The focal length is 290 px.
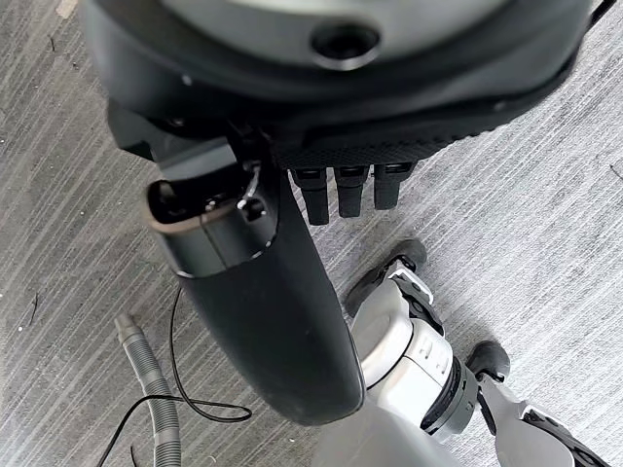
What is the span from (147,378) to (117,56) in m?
0.762

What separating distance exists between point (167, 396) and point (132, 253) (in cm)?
32.1

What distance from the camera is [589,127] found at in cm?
50.2

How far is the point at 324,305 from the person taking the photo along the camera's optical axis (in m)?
0.082

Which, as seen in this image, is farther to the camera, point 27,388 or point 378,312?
point 27,388

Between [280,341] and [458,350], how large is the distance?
1.967 ft

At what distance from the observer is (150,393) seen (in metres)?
0.645

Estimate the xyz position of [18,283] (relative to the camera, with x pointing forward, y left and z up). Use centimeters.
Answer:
(71.4, 71.1, -10.0)

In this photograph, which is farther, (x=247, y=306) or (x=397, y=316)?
(x=397, y=316)

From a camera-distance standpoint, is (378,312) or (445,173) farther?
(445,173)

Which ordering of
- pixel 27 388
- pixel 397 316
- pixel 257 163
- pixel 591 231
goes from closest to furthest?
pixel 257 163
pixel 397 316
pixel 591 231
pixel 27 388

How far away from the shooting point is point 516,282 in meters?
0.543

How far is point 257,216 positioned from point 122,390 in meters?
0.814

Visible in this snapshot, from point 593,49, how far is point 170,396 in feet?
3.426

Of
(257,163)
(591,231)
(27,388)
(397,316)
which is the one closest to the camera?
(257,163)

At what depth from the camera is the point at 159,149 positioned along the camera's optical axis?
6.2cm

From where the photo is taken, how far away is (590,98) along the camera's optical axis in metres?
0.498

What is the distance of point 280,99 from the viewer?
0.163 feet

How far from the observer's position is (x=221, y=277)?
68mm

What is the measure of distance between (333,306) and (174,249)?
0.150 feet

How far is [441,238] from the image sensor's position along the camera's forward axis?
1.817 ft

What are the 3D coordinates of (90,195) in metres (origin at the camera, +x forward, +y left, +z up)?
(0.655, 0.489, 0.106)

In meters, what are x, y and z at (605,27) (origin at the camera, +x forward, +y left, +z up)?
(0.485, -0.505, 0.368)
